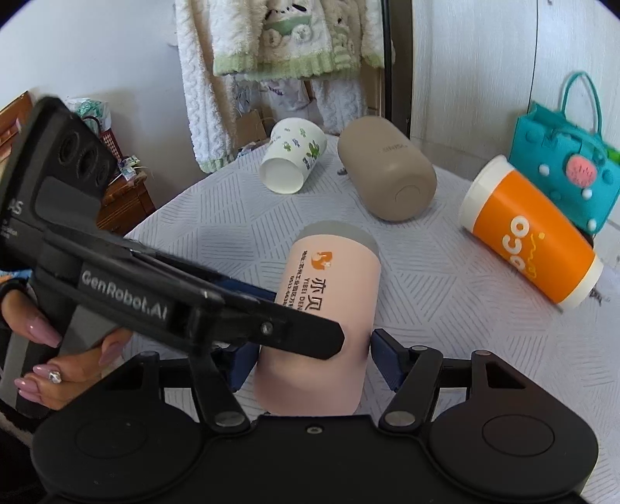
(1) camera to the white quilted worktop located at x=446, y=330 distance pls
[A] 19.1 cm
[B] 32.7 cm
[C] 11.2 cm
[D] 6.6 cm
Solution: [A]
(2) camera to the tan tumbler located at x=388, y=171 distance pls
[A] 10.8 cm
[B] 48.2 cm
[C] 22.8 cm
Solution: [C]
(3) camera to the orange paper cup located at x=531, y=237 distance pls
[A] 27.1 cm
[B] 17.6 cm
Solution: [B]
(4) camera to the white floral paper cup located at x=293, y=161 distance pls
[A] 28.4 cm
[B] 5.1 cm
[C] 16.0 cm
[D] 9.0 cm
Solution: [A]
